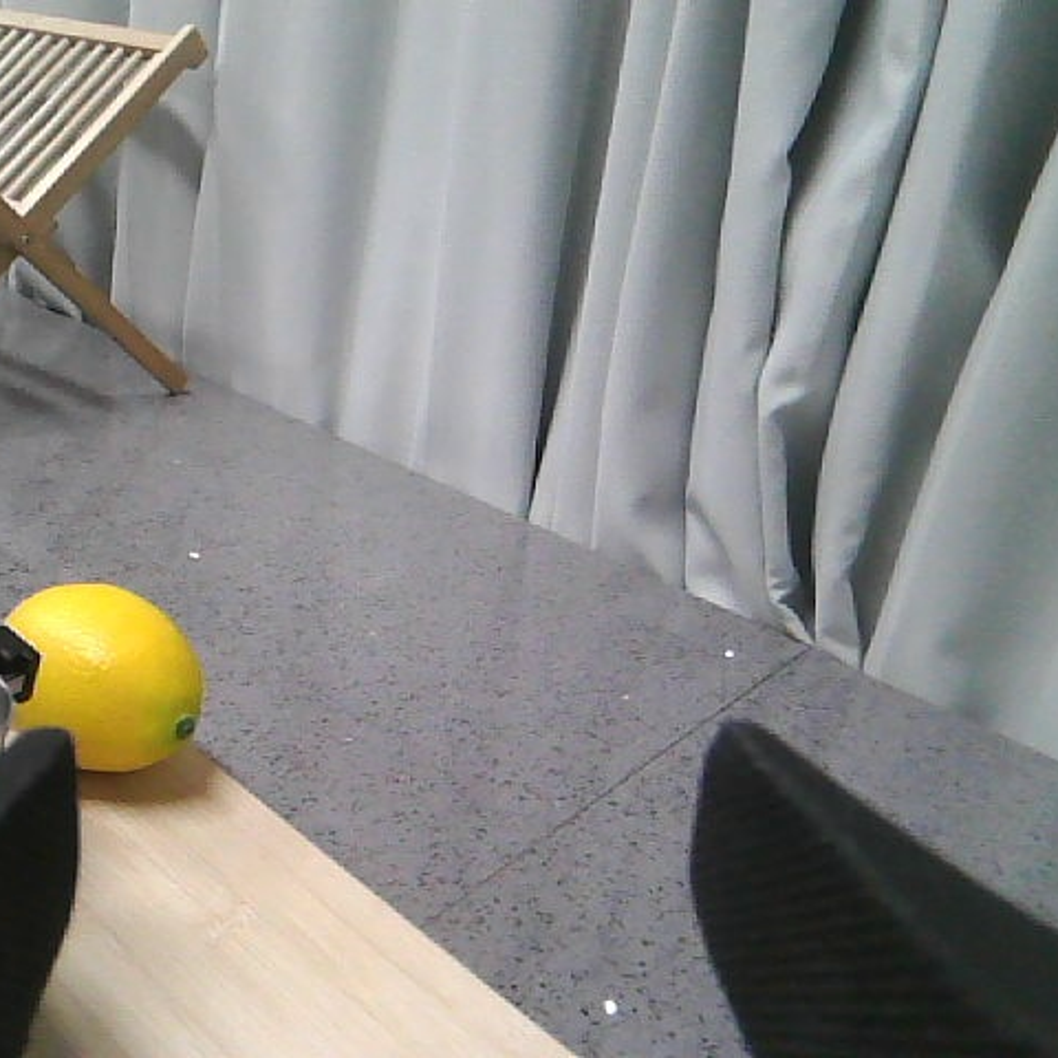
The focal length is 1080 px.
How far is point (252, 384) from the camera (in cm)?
88.2
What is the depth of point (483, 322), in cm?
70.9
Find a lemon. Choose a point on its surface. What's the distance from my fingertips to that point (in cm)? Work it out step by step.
Where the fingertips would meet: pixel (413, 799), depth ≈ 11.7 cm
Lemon: pixel (122, 673), depth ≈ 37.3 cm
Forward = object depth - fingertip depth = 37.3 - 11.7 = 25.6 cm
Right of the fingertips ≈ -9.9 cm
Down from the fingertips ≈ 2.6 cm
Distance = sqrt(forward^2 + right^2 + down^2) = sqrt(25.6^2 + (-9.9)^2 + 2.6^2) = 27.6 cm
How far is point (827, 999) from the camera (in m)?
0.088
